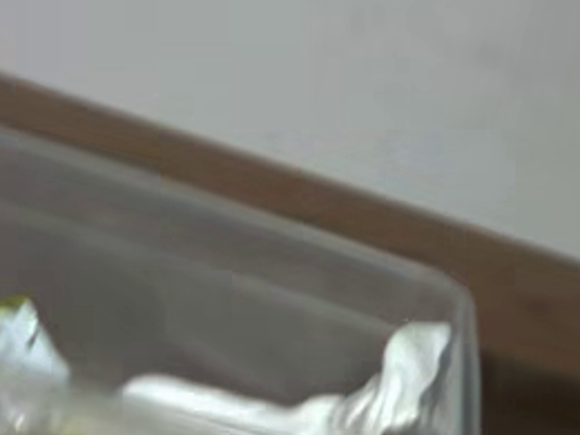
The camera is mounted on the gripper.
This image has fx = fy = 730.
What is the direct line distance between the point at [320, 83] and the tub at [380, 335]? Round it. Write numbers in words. Thirty centimetres.
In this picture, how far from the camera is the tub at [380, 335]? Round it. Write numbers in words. Thirty-three centimetres.
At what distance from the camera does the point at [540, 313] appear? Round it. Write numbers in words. Fifty-one centimetres.
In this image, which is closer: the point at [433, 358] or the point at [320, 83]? The point at [433, 358].
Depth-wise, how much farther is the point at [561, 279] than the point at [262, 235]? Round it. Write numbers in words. Twenty-four centimetres.
